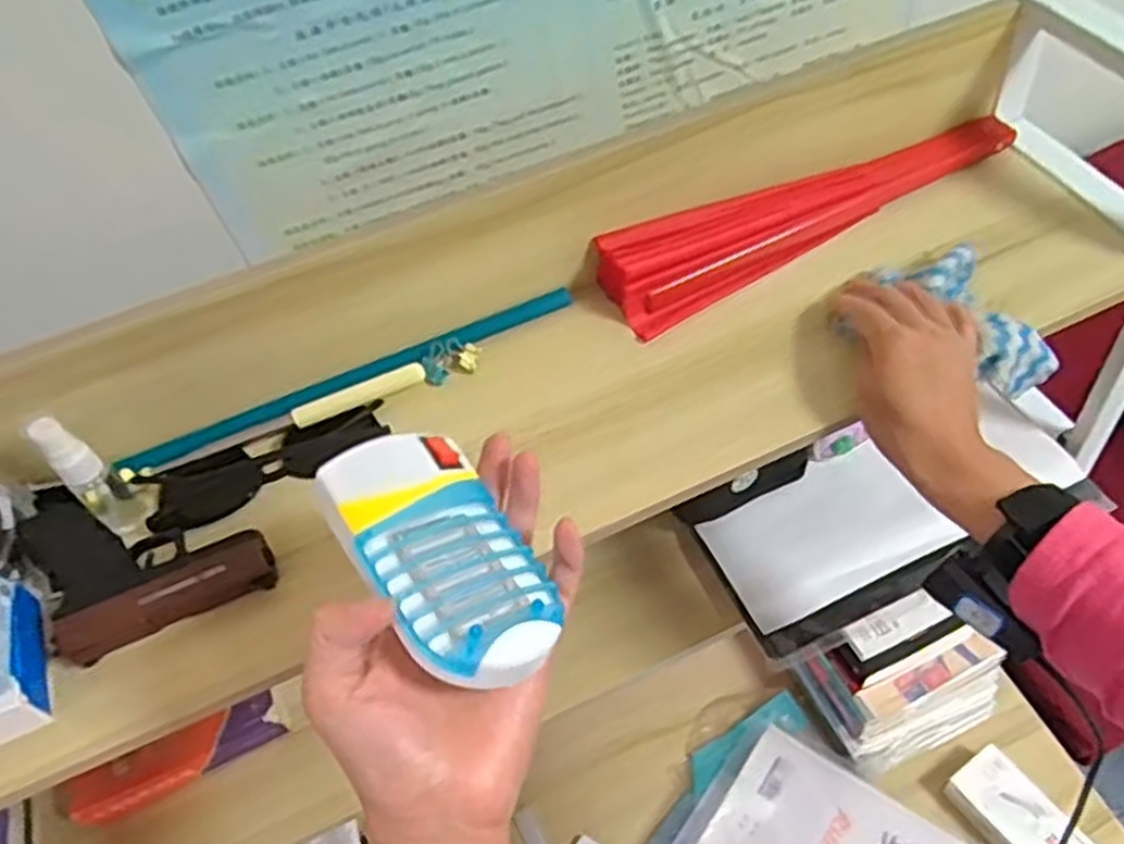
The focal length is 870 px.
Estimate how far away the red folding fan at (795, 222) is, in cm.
61.2
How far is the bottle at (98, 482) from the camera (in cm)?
47.9
